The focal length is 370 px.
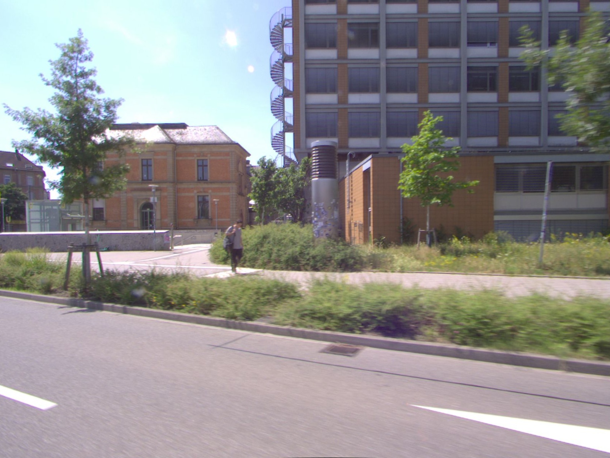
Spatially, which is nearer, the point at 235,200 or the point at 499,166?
the point at 499,166

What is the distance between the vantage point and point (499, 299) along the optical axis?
16.8 ft

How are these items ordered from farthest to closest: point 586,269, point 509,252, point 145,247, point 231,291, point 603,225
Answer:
1. point 145,247
2. point 603,225
3. point 509,252
4. point 586,269
5. point 231,291

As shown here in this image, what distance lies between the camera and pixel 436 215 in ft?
63.4

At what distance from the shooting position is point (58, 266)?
11.9 meters

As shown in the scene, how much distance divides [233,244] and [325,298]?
21.8 feet

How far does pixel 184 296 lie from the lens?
748 cm

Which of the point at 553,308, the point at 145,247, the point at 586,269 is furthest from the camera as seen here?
the point at 145,247

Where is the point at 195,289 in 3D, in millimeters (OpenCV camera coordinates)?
(-2108, 1126, 7337)

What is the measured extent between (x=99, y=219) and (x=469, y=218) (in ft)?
138

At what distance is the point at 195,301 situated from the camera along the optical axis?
7.65 meters

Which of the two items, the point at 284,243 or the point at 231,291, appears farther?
the point at 284,243

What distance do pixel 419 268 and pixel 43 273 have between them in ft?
36.5

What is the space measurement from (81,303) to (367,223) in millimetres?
16375

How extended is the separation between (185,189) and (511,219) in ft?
118

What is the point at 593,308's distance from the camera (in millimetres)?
4524

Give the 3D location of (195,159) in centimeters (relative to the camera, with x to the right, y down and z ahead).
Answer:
(-1266, -779, 4464)

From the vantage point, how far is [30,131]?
9223 mm

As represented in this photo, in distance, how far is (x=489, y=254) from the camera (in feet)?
40.1

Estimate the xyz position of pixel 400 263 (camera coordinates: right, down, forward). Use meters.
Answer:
(3.02, 1.04, 11.69)

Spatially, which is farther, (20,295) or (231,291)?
(20,295)

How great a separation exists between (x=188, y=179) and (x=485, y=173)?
3458 cm

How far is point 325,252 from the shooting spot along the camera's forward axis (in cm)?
1230
